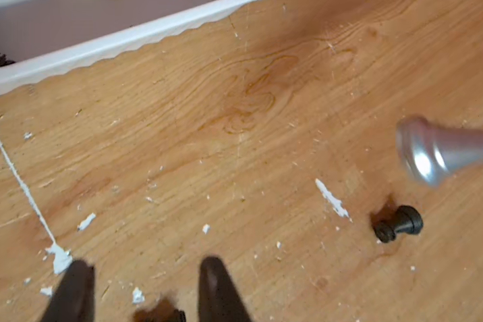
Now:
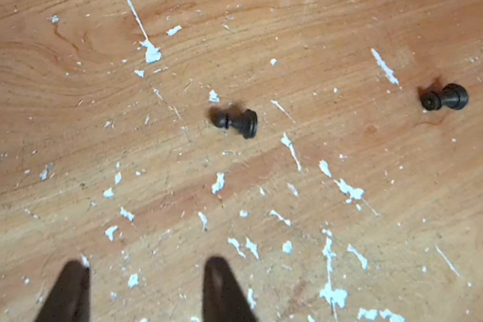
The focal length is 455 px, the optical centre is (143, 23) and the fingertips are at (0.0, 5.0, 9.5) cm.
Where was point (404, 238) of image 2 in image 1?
out of view
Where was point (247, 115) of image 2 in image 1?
[174, 319]
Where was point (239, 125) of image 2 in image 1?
out of view
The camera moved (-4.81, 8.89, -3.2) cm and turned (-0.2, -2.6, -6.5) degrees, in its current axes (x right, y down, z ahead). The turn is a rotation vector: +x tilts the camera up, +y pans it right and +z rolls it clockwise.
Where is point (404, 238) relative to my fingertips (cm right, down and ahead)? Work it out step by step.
Match in image 1: out of view, so can't triangulate
Depth ≈ 27.3 cm
Right of the camera ≈ 15.7 cm
Down from the camera ≈ 12.1 cm
From the fingertips = (right, down, depth) - fingertips = (15.7, 12.1, 27.3) - (0.0, 5.0, 9.5) = (15.7, 7.1, 17.8) cm
Between the fingers? no
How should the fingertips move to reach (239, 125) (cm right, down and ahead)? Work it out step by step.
Match in image 1: out of view, so can't triangulate
Depth ≈ 25.4 cm
Right of the camera ≈ 5.4 cm
Down from the camera ≈ 5.4 cm
From the fingertips = (right, down, depth) - fingertips = (5.4, 5.4, 25.4) - (0.0, 5.0, 9.5) = (5.4, 0.4, 15.9) cm
Between the fingers? no
